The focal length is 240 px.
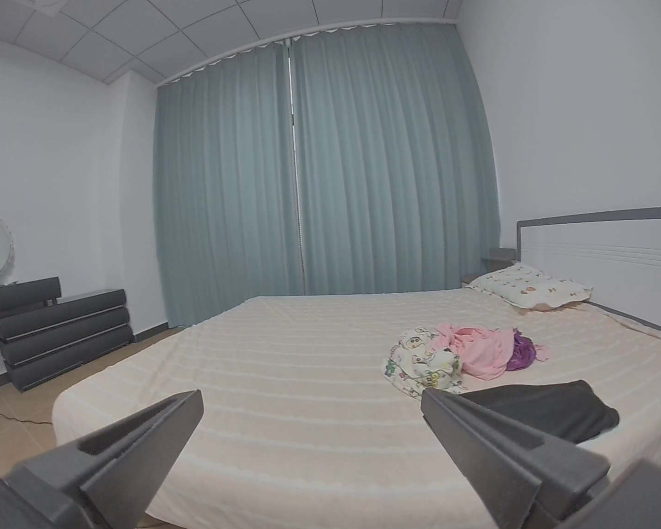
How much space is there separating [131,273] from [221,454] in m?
2.345

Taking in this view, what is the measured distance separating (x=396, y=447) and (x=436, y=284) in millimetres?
1766

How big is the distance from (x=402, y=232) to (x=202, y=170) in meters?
1.945

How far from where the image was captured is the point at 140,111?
185.7 centimetres

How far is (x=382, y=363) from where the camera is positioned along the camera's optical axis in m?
0.624

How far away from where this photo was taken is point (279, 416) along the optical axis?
438 mm

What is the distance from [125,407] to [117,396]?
7.5 cm

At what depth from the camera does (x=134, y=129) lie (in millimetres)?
1820

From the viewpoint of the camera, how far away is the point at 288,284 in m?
2.066

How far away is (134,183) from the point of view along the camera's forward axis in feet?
6.222

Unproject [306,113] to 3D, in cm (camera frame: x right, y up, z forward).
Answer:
(-19.1, 133.0, 190.2)

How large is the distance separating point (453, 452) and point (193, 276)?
2557 millimetres

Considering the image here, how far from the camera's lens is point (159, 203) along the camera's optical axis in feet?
7.099

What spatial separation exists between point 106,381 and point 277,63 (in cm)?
269.5

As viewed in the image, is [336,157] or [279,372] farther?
[336,157]

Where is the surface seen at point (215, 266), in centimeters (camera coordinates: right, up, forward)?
(-110.7, -1.5, 214.3)

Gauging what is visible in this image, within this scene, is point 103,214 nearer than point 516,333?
No

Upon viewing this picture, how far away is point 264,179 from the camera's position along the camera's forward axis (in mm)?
2005

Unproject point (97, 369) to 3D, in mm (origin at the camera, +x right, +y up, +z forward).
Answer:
(-1761, -791, 1216)

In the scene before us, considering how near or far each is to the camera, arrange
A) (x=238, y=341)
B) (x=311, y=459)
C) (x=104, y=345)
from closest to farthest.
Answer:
1. (x=311, y=459)
2. (x=238, y=341)
3. (x=104, y=345)

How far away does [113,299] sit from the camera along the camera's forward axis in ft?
5.395

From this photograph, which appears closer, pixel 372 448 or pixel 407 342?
pixel 372 448

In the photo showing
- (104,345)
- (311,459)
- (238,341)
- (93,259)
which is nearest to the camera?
(311,459)
